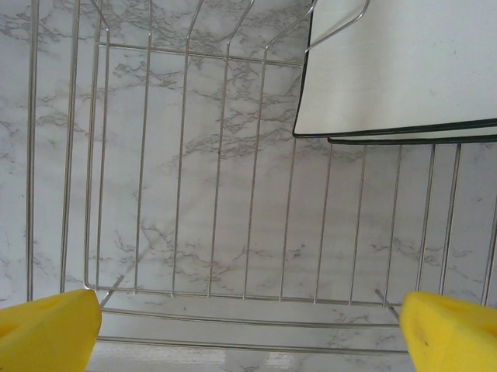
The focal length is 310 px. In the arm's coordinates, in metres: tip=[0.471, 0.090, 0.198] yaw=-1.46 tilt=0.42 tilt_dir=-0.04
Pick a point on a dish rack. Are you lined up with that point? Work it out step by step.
Dish rack: pixel (102, 46)
Spot straight below the gripper: (237, 225)
Gap right in the image: about -0.115 m
Gap up in the image: about 0.155 m
Image right, in the arm's axes = (cos(yaw), sin(yaw)) = (cos(-1.46), sin(-1.46)) = (0.111, -0.994)
Image up, in the arm's axes = (-sin(yaw), cos(yaw)) = (0.994, 0.111)
Move = gap right * image right + gap up * image up = -0.115 * (0.111, -0.994) + 0.155 * (0.994, 0.111) = (0.141, 0.132) m
Goal = tip + move = (0.471, 0.090) + (0.141, 0.132) = (0.612, 0.222) m
Length of the move = sqrt(0.141^2 + 0.132^2) = 0.193 m
Lined up (within 0.02 m)? 0.193 >= 0.02, so no
